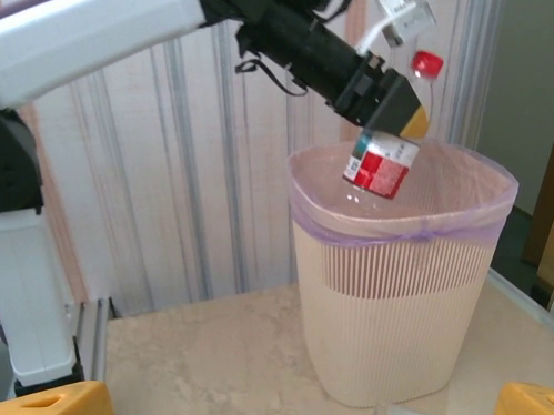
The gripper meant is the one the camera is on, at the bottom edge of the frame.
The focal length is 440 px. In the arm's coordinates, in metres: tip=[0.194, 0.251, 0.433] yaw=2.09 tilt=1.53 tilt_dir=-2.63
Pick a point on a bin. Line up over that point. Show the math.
Bin: pixel (391, 303)
Going straight down, the gripper lands: below the image
Gap right in the image ≈ 0.103 m
Gap up in the image ≈ 0.333 m
Image right, in the arm's axes = (cos(yaw), sin(yaw)) = (cos(2.09), sin(2.09)) = (-0.496, 0.868)
Image up, in the arm's axes = (-sin(yaw), cos(yaw)) = (-0.868, -0.496)
Move = gap right * image right + gap up * image up = 0.103 * (-0.496, 0.868) + 0.333 * (-0.868, -0.496) = (-0.340, -0.076) m
Target = tip + move = (0.194, 0.251) + (-0.340, -0.076) = (-0.146, 0.175) m
Length of the move = sqrt((-0.340)^2 + (-0.076)^2) = 0.348 m
Lined up before moving (within 0.02 m)? 0.348 >= 0.02, so no
